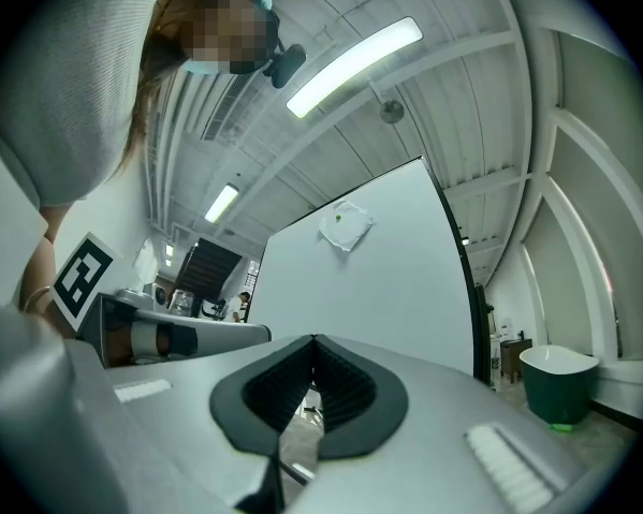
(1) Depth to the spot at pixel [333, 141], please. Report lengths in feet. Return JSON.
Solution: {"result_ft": 4.7}
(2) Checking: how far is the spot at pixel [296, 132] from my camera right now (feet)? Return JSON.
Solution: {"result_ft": 4.4}
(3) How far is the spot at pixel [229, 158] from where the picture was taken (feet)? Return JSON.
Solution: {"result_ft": 5.2}
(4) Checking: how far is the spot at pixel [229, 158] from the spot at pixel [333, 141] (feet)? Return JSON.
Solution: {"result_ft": 4.0}
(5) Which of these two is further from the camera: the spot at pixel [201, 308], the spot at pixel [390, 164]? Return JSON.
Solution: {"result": "spot at pixel [201, 308]"}
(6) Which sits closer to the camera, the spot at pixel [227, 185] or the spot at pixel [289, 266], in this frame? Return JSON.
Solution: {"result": "spot at pixel [289, 266]"}
